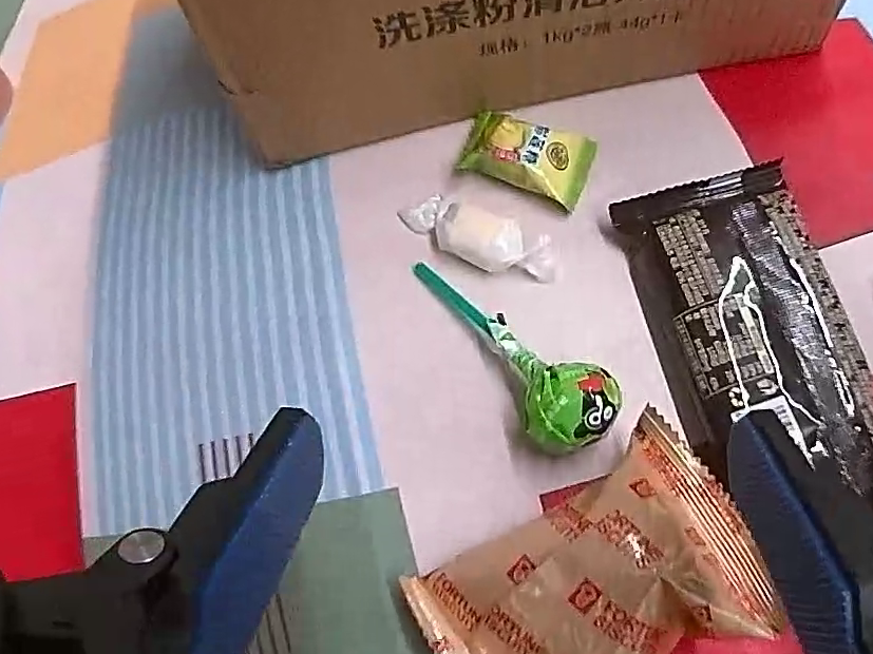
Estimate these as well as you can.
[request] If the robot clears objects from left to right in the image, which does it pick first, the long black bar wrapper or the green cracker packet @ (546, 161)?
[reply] the green cracker packet
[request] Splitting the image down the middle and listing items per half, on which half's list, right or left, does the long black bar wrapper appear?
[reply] right
